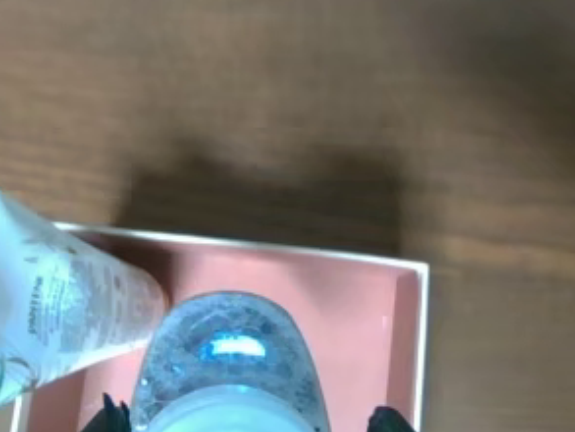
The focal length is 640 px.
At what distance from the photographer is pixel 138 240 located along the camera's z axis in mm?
331

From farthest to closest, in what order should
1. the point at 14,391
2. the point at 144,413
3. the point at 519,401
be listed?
the point at 519,401, the point at 14,391, the point at 144,413

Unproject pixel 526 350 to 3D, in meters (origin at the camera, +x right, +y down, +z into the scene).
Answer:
(0.143, 0.081, 0.388)

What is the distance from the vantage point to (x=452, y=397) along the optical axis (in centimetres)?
38.4

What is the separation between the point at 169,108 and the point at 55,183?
0.089 meters

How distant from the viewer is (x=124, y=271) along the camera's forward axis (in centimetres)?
30.7

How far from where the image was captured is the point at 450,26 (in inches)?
16.66

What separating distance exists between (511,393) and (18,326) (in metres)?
0.289

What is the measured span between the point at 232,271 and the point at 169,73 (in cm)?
13.9

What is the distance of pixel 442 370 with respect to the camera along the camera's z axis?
0.387 m

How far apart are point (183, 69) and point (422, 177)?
0.171m

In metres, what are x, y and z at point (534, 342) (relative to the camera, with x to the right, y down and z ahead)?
(0.148, 0.076, 0.388)

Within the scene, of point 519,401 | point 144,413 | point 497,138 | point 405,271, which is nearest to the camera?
point 144,413

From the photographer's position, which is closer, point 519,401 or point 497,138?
point 519,401

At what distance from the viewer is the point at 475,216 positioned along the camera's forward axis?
1.318 feet

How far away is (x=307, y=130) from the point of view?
41.4cm

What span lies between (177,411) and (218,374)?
0.039 ft

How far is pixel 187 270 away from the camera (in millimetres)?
398

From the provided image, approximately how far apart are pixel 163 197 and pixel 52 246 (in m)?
0.175

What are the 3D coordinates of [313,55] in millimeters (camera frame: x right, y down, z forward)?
(16, -105, 422)

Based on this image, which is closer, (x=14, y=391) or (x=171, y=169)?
(x=14, y=391)

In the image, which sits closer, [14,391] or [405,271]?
[14,391]

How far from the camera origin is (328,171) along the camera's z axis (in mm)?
409
